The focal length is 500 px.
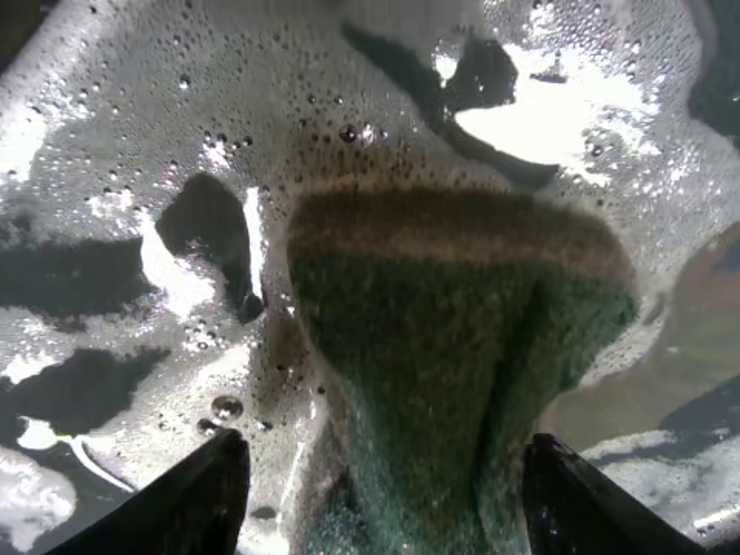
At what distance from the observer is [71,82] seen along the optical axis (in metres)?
0.075

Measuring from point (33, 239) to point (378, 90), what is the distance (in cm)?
6.4

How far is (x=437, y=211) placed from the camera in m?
0.086

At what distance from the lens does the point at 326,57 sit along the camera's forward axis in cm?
7.6

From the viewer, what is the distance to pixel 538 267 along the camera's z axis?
87 mm

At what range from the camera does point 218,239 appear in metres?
0.089

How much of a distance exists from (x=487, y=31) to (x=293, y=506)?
107mm

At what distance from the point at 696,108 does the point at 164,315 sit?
9.8 centimetres

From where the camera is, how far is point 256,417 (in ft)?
0.353

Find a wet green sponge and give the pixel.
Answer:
[461,324]

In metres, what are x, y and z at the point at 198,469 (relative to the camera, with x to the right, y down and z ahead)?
(-0.026, 0.029, 0.076)

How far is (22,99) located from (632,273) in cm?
10.5

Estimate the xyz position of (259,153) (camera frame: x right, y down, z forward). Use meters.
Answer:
(-0.018, -0.020, 0.083)

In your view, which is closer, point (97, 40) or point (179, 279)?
point (97, 40)

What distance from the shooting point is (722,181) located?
0.268 feet

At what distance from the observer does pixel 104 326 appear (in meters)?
0.096
